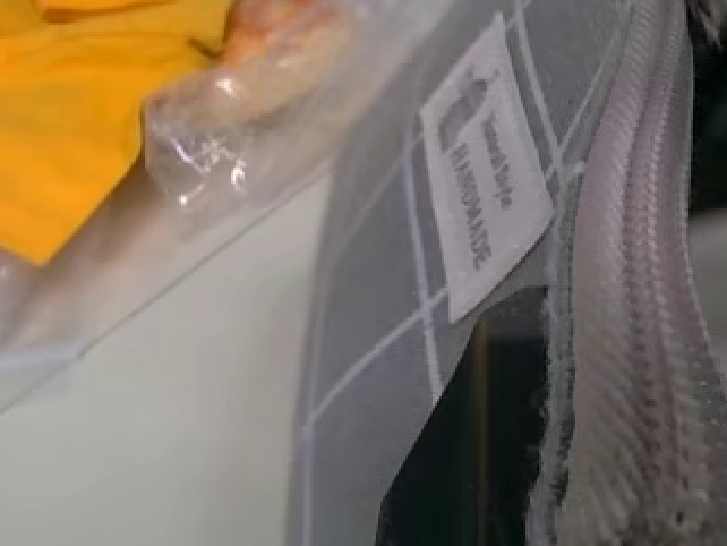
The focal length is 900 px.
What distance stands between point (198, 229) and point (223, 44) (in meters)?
0.091

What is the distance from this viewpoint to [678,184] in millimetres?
75

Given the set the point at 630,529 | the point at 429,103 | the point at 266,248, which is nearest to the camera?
the point at 630,529

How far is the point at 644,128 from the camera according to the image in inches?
3.09

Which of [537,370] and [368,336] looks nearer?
[537,370]

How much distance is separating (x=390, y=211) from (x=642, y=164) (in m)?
0.083

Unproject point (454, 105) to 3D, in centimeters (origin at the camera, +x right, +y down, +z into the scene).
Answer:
(1.6, -2.9, 15.3)

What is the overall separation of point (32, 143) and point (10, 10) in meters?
0.089

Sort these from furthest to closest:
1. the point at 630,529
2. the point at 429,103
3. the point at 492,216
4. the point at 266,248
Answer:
the point at 266,248
the point at 429,103
the point at 492,216
the point at 630,529

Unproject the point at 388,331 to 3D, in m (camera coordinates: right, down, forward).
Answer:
(0.004, 0.009, 0.138)

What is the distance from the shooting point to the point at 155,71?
37.8cm

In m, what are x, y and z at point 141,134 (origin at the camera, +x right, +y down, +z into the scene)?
(-0.083, -0.053, 0.354)

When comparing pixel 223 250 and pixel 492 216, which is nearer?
pixel 492 216

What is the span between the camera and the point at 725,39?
11.7 cm

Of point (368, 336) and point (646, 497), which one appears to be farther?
point (368, 336)

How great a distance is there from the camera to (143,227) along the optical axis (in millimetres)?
347

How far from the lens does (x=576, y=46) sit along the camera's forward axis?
0.413 ft

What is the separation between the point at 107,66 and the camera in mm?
382

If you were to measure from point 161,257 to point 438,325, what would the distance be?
22.1 cm

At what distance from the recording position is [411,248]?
143 mm

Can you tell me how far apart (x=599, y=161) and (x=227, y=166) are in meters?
0.283

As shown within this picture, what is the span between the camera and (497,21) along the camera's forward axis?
0.154 meters
